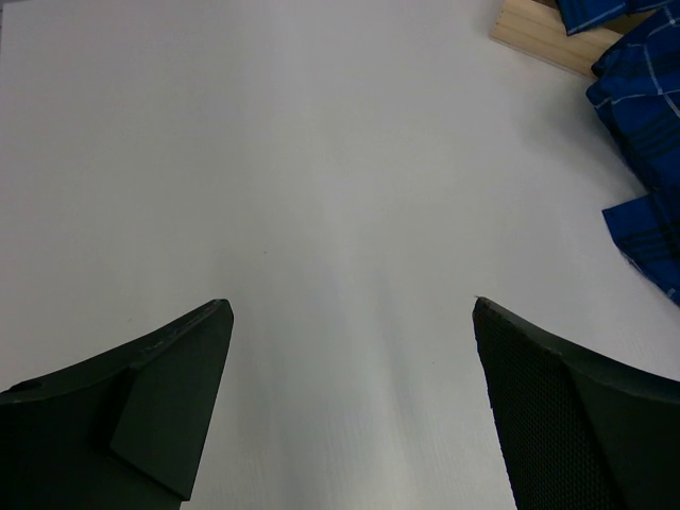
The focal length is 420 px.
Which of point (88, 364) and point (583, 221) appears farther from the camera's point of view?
point (583, 221)

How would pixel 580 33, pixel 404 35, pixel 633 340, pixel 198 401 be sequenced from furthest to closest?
pixel 404 35 > pixel 580 33 > pixel 633 340 > pixel 198 401

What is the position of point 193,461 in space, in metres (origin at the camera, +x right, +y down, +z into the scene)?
(-0.043, 0.058, 0.116)

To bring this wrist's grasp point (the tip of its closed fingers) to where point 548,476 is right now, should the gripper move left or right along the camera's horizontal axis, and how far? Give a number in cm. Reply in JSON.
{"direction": "right", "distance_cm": 4.5}

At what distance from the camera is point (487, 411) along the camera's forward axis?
0.36 m

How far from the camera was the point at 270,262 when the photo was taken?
1.315 feet

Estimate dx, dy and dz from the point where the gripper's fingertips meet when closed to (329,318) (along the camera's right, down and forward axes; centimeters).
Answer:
(-1.5, 3.8, 23.4)

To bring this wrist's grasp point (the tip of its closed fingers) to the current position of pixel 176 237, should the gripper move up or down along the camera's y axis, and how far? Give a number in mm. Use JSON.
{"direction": "up", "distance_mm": 37}

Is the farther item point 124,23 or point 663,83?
point 124,23

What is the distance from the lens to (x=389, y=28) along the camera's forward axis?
1.662 feet

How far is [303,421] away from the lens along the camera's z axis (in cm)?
35.2

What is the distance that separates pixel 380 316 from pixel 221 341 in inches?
10.10

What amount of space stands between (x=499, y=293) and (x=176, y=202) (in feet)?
1.09

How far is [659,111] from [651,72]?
3.7cm

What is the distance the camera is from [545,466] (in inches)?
3.66

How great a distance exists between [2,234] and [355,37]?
44.0cm

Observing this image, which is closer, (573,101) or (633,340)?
(633,340)

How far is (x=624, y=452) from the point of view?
0.215ft

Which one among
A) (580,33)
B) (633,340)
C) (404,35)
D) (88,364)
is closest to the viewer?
(88,364)

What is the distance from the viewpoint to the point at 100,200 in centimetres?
42.4

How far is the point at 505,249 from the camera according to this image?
1.335 feet

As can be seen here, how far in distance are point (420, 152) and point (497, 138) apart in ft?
0.29

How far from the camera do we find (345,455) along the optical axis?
0.34 m

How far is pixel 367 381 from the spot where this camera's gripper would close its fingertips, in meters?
0.23

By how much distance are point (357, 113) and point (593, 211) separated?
0.883 ft

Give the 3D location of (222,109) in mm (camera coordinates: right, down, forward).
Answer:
(-138, -163, 463)

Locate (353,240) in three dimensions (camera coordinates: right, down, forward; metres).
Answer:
(0.008, -0.015, 0.409)
